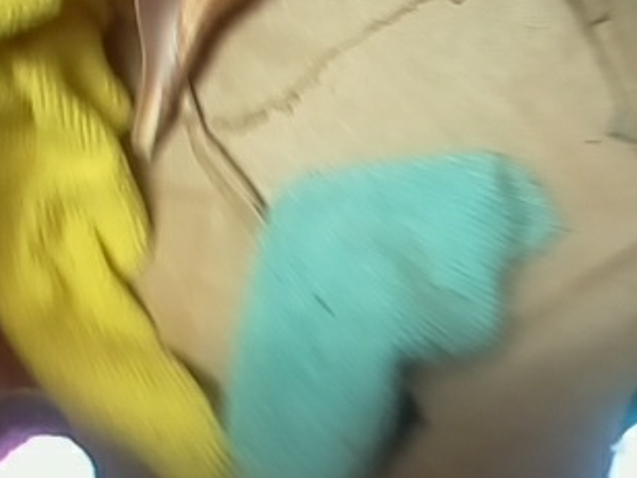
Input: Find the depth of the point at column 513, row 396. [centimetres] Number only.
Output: 19
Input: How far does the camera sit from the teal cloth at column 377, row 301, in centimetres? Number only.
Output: 18
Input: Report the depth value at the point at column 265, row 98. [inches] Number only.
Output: 8
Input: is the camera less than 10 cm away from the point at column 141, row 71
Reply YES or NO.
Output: NO
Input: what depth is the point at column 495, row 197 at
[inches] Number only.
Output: 7
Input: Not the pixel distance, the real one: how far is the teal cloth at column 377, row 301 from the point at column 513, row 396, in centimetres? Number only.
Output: 5
